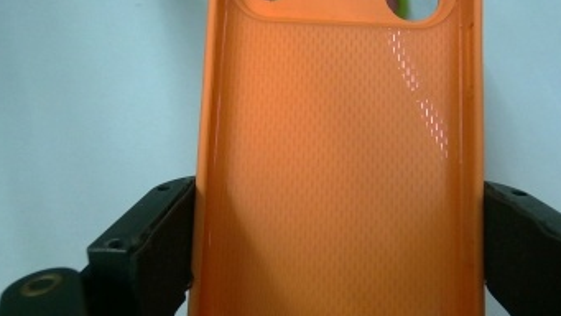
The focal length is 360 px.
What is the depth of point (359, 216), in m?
0.09
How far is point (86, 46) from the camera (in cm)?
17.5
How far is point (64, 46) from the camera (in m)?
0.17
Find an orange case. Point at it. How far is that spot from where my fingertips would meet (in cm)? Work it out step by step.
Where the fingertips would meet: pixel (327, 192), depth ≈ 11.2 cm
Orange case: pixel (339, 282), depth ≈ 8.5 cm
Ahead = object depth − fingertip depth = 8.5 − 11.2 = -2.7 cm
Right of the fingertips ≈ 0.1 cm
Down from the fingertips ≈ 2.0 cm
Distance = √(ahead² + right² + down²) = √((-2.7)² + 0.1² + 2.0²) = 3.4 cm
